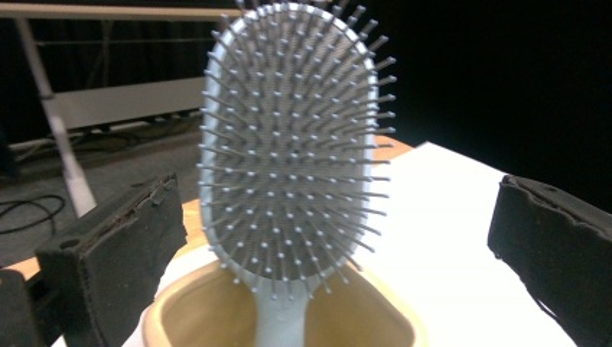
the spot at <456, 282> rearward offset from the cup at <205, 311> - 141 mm
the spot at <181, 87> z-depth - 1581 mm
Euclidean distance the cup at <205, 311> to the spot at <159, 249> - 76 mm
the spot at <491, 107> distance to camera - 583 mm
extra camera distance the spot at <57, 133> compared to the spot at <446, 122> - 601 mm
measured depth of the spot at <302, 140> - 98 mm
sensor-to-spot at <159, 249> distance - 78 mm
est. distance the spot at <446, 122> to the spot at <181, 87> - 1352 mm
